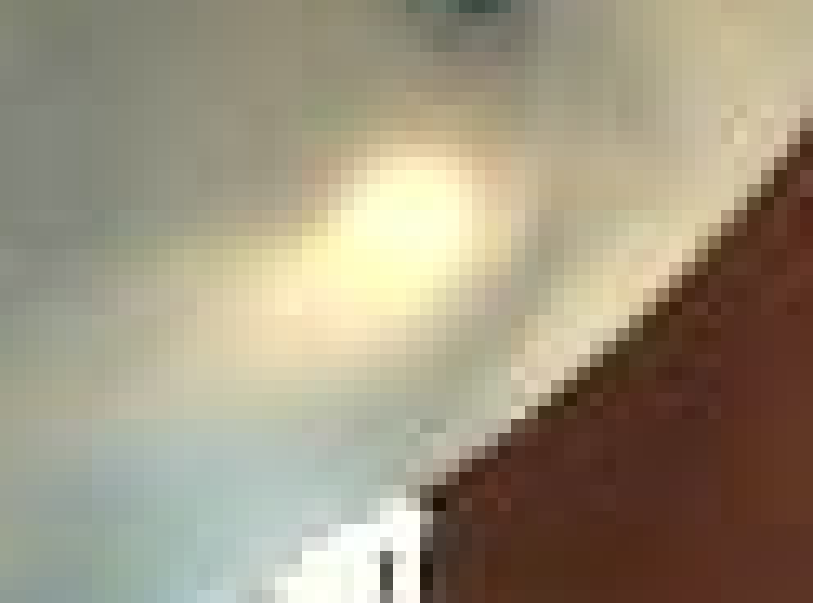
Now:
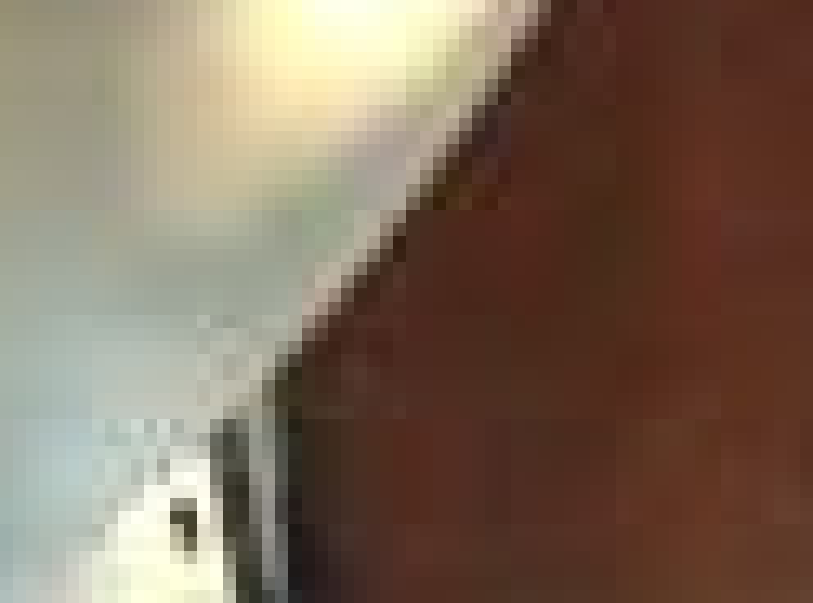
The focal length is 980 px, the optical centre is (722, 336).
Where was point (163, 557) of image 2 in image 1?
[364, 592]
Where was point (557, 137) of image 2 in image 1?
[650, 382]
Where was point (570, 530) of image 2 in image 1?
out of view
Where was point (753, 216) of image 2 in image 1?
out of view
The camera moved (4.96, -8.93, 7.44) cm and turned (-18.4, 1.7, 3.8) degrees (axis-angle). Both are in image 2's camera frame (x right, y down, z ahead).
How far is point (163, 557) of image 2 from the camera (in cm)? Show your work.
In image 1: (364, 592)
Lens distortion: too large to triangulate
Estimated depth ≈ 33.3 cm
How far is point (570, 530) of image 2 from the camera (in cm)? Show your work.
In image 1: out of view, so can't triangulate
Estimated depth ≈ 128.5 cm
